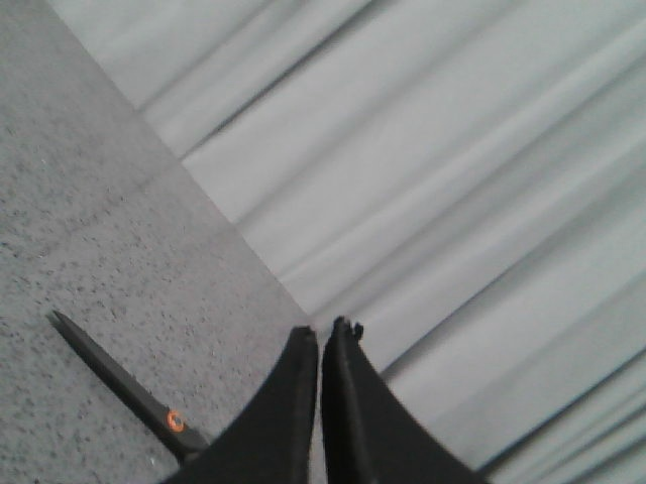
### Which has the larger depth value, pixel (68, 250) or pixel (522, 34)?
Pixel (522, 34)

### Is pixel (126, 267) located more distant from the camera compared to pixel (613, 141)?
No

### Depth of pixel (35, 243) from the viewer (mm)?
264 millimetres

